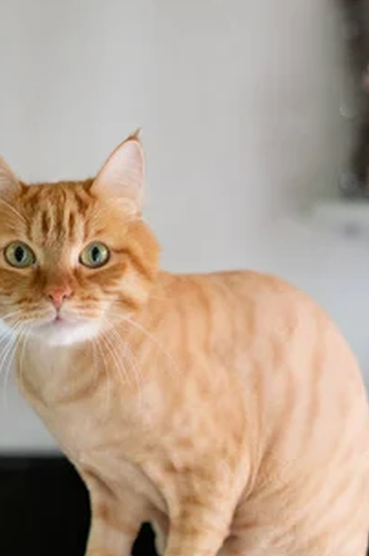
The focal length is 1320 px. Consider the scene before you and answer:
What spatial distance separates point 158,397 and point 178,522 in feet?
0.33

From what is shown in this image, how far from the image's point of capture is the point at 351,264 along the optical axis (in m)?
2.80

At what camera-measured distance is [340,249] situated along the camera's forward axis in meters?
2.79

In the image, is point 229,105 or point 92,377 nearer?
point 92,377

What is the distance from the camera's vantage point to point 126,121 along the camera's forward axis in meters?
2.67

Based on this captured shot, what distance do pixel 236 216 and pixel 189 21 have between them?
0.41 meters

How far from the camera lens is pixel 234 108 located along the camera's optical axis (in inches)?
107

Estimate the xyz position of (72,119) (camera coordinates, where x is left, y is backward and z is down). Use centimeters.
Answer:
(22, -265, -32)

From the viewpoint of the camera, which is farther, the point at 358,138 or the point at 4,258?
the point at 358,138

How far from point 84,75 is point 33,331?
1.79m

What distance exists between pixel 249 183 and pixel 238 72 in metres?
0.23

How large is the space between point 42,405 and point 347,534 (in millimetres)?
275

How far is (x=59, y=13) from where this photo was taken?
2638mm

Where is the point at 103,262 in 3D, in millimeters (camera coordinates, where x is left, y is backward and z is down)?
(59, -953, -11)

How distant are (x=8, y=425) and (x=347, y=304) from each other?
751mm

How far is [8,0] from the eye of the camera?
8.60 feet

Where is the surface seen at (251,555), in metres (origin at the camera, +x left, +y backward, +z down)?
(-0.05, -1.05, 0.22)

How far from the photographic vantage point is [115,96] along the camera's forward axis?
2666 mm

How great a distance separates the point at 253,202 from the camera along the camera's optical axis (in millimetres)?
2741

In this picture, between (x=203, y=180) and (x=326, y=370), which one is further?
(x=203, y=180)

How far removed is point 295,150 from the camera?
2.76 m
